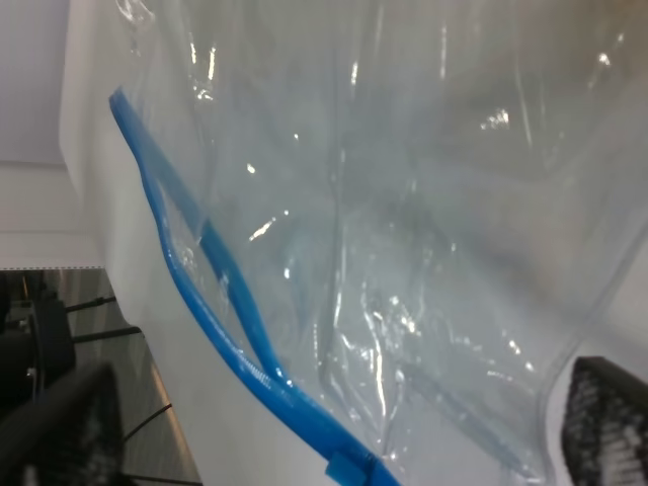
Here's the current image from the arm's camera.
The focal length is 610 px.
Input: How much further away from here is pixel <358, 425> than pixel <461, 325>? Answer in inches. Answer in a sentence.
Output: It's 1.7 inches farther away.
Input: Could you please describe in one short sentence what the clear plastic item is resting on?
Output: The clear plastic item is lying on a white surface.
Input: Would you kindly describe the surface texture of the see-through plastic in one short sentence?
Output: It is wrinkled and glossy, with bright shiny highlights.
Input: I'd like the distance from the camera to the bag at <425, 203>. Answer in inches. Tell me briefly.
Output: Depth: 8.5 inches.
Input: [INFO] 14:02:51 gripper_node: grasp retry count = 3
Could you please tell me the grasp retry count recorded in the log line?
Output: 3 retries
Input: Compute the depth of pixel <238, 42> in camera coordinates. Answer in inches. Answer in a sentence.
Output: The camera is 13.9 inches from pixel <238, 42>.
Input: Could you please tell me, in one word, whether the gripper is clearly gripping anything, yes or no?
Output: No
